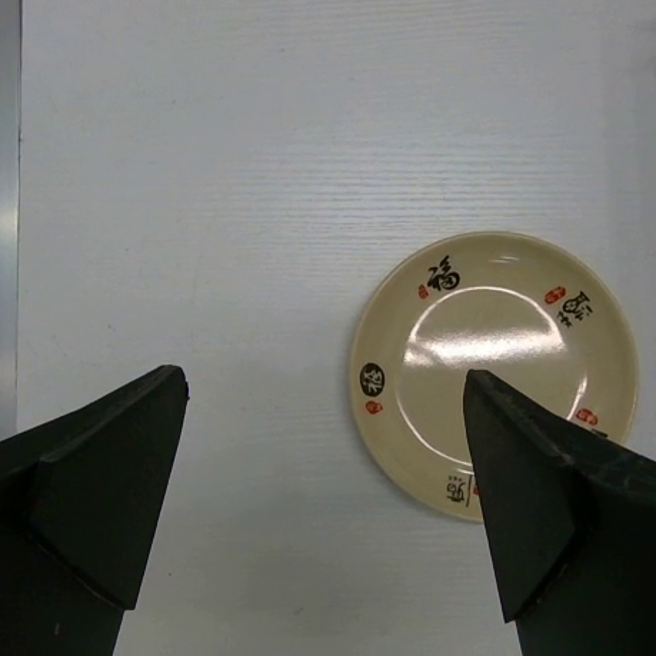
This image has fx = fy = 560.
Operator: If a curtain were drawn across the photo starting from the right edge, would the pale translucent plate near (505, 305) be hidden before the centre is?
Robot: Yes.
Operator: If x were measured rightward from the left edge, which of the pale translucent plate near (505, 305) and the image centre would have the higher x, the centre or the object?
Robot: The object.
